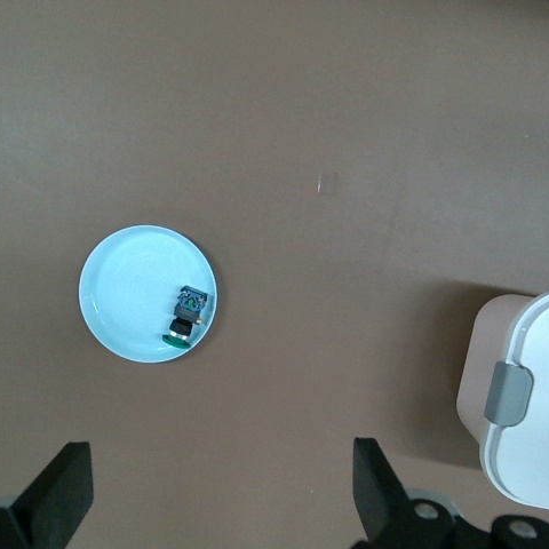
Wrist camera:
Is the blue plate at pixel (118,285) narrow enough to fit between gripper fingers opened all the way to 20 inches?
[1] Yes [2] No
1
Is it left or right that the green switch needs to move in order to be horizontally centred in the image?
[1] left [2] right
2
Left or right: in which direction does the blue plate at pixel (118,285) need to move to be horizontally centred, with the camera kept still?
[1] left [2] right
2
